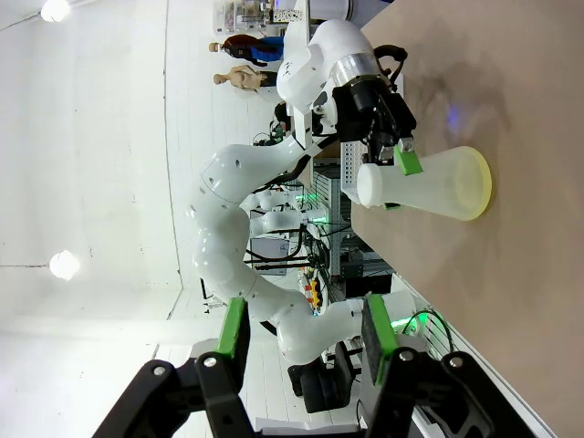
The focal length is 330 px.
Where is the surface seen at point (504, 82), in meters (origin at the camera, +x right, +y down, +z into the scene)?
(0.261, -0.176, 0.327)

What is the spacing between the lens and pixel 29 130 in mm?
3381

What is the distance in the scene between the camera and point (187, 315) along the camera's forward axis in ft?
12.013

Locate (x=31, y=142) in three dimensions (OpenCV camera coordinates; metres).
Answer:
(-3.588, -1.120, 3.427)

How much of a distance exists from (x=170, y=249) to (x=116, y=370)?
199.1 cm

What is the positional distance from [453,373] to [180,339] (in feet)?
11.650

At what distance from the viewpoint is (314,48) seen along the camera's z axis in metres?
0.474

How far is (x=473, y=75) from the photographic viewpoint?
0.385 metres

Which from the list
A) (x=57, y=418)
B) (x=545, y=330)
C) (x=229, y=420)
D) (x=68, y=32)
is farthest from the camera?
(x=68, y=32)

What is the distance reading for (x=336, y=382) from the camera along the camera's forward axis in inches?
98.65

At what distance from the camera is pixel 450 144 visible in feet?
1.541

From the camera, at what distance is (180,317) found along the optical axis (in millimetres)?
3631

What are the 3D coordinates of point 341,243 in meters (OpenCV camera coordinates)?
(0.305, 0.117, 2.092)

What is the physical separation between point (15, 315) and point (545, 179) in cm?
483.8

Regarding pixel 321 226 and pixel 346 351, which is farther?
pixel 346 351

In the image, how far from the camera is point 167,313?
144.36 inches

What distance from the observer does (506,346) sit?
348 mm

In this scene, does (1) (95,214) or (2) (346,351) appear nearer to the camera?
(2) (346,351)

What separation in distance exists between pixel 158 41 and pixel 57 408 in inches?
172.47

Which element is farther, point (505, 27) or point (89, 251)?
point (89, 251)

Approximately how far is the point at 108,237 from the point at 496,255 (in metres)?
4.584

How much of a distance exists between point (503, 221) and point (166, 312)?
3895 mm

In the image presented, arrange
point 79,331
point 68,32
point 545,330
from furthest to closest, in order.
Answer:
point 68,32
point 79,331
point 545,330
